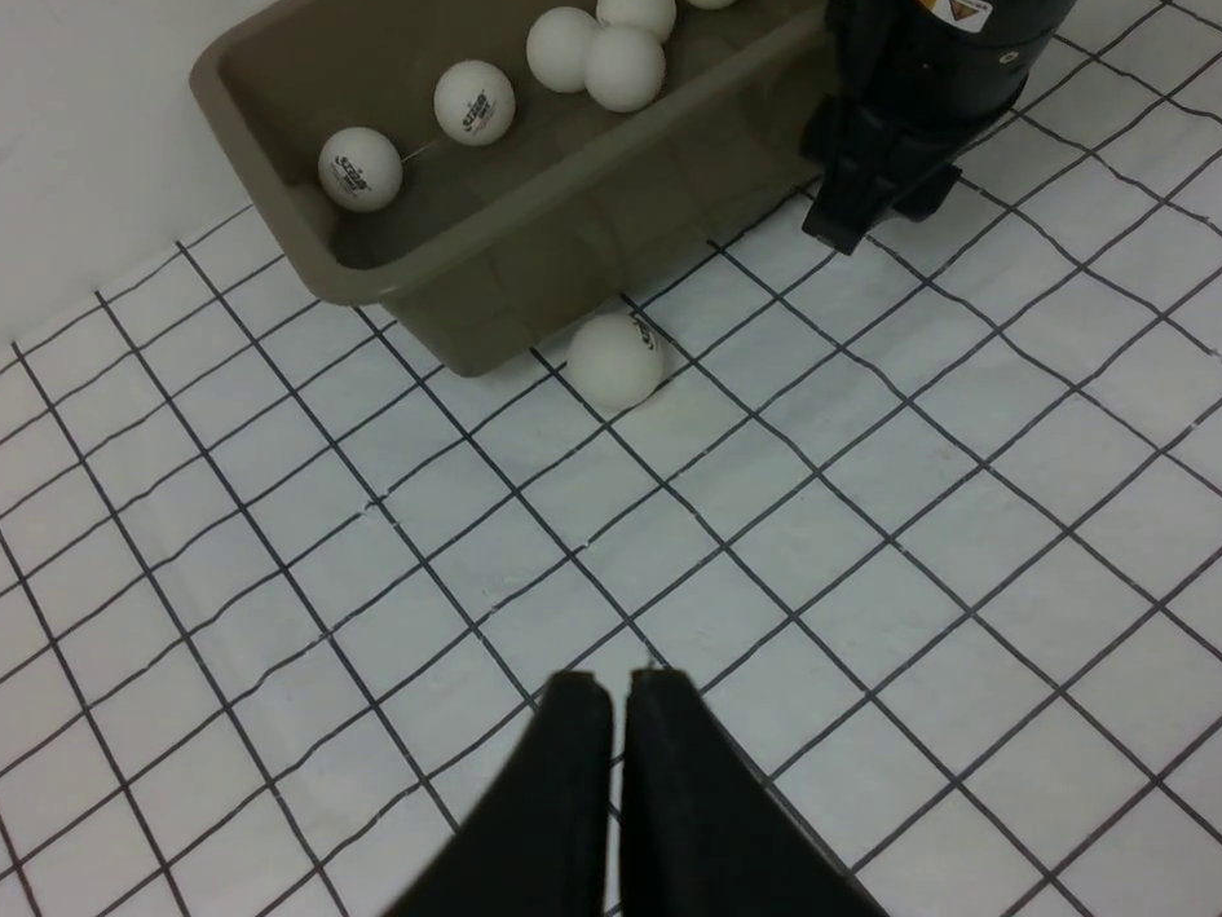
Estimate the logo-printed table tennis ball near (x=472, y=91)'s real width, not how big it looks in the image. Reply in plain English. Answer: I'd put it at 3.8cm.
